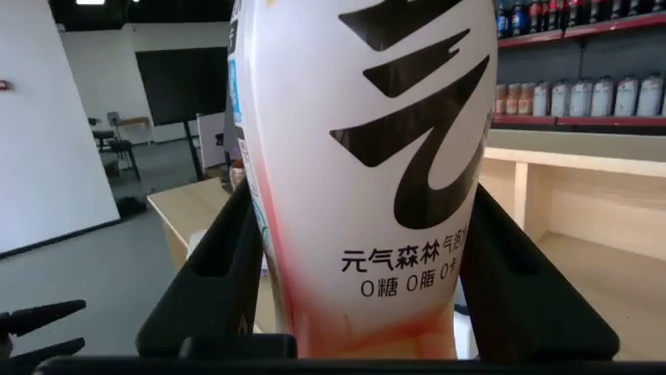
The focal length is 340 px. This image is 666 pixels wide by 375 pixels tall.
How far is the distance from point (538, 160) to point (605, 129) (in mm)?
1663

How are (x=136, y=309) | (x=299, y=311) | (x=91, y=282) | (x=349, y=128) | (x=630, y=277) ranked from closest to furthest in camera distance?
(x=349, y=128)
(x=299, y=311)
(x=630, y=277)
(x=136, y=309)
(x=91, y=282)

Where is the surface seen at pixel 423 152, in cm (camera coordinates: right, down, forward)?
(1.9, -0.8, 7.0)

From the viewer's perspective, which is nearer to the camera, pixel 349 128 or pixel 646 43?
pixel 349 128

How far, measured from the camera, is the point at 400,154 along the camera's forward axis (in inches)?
2.70

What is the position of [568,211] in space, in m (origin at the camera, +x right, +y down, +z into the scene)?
(0.402, 0.037, 0.574)

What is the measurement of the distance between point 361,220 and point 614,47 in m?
2.25

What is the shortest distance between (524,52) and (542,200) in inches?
71.58

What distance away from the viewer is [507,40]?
189.8 centimetres

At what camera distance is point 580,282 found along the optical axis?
47.0cm

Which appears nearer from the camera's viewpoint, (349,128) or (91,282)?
(349,128)

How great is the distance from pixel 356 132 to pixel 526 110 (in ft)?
7.23

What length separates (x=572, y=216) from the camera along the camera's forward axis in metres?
0.57

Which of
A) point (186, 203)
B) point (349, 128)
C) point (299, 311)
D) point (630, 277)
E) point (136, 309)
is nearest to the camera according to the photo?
point (349, 128)

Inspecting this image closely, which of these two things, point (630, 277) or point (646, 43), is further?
point (646, 43)

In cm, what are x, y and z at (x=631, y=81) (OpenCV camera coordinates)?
(138.7, -50.3, 156.5)

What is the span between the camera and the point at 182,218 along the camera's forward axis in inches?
40.19

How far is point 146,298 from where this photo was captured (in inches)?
91.25

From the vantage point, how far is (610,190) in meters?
0.51

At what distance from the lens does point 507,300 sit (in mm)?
75

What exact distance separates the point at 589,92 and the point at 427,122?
83.33 inches

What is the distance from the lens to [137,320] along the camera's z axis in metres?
2.08
